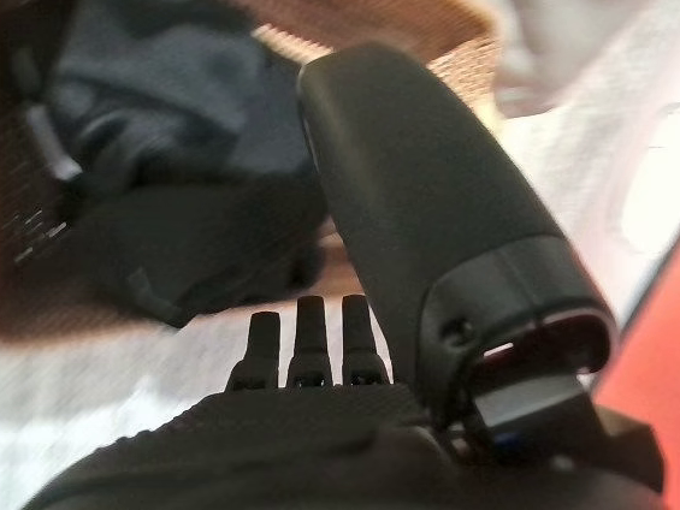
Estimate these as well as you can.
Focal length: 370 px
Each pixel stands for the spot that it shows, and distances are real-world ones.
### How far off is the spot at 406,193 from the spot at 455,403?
3.5 centimeters

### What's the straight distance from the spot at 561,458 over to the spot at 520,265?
2.8 centimeters

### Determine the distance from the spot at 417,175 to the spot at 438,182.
0.4 centimeters

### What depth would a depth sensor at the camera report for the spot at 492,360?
5.5 centimeters

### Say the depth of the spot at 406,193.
6.4 centimeters

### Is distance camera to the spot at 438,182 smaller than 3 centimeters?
No

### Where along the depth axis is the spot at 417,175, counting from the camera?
6.5 centimeters

